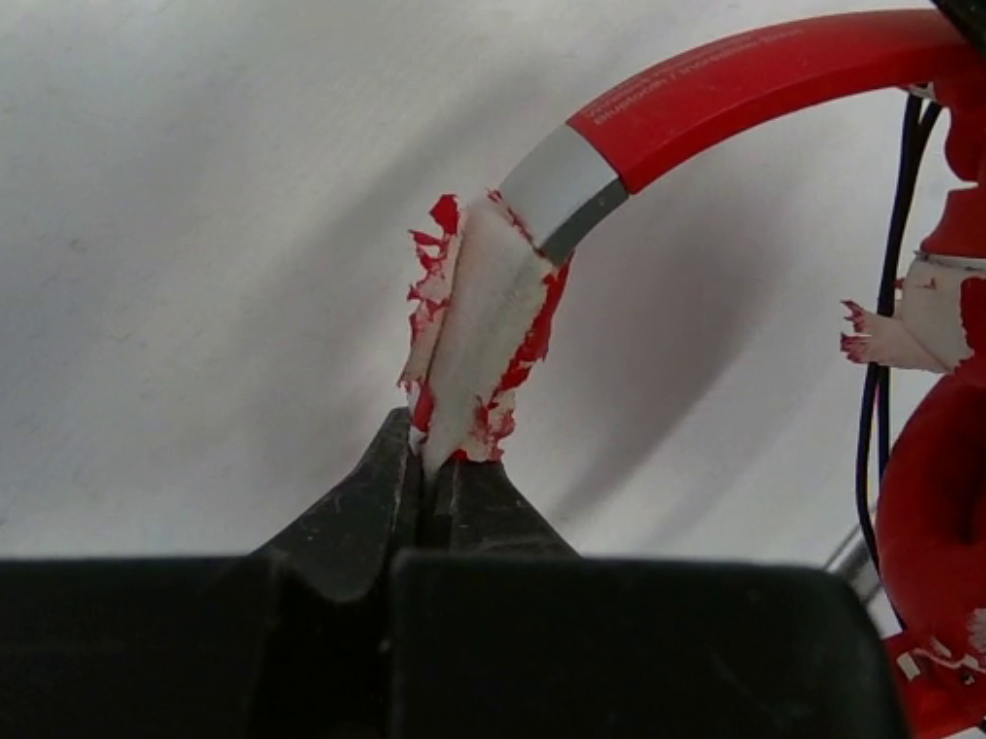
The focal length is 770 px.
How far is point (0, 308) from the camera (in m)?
0.155
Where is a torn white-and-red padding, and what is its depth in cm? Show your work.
Position in the image: (489, 290)
Endpoints: (411, 328), (547, 341)
Span in pixels = √((547 − 411)² + (341 − 328)²) = 137 px
True span ≈ 2.1 cm
Depth = focal length × true span / span in pixels = 770 × 2.1 / 137 = 11.8 cm
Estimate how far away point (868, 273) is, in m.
0.269
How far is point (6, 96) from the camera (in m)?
0.144
